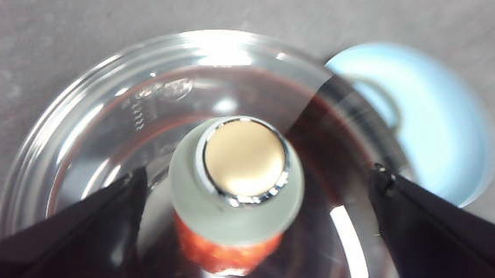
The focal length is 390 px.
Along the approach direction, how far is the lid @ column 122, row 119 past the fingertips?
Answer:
~5.5 in
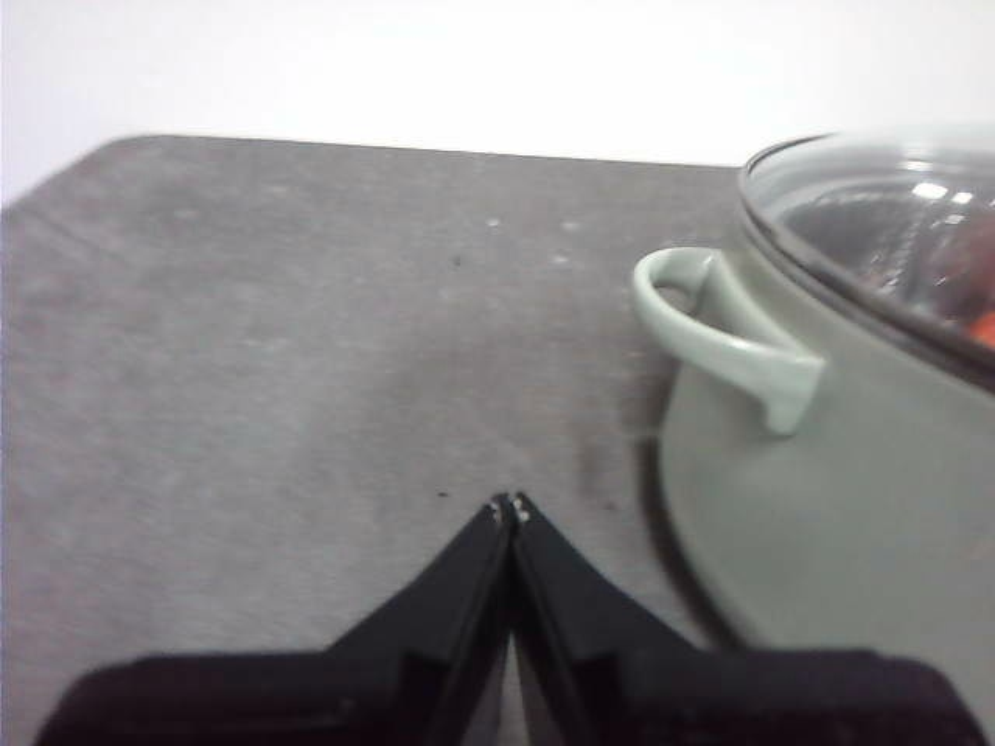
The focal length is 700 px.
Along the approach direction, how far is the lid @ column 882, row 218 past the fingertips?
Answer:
~7.7 in
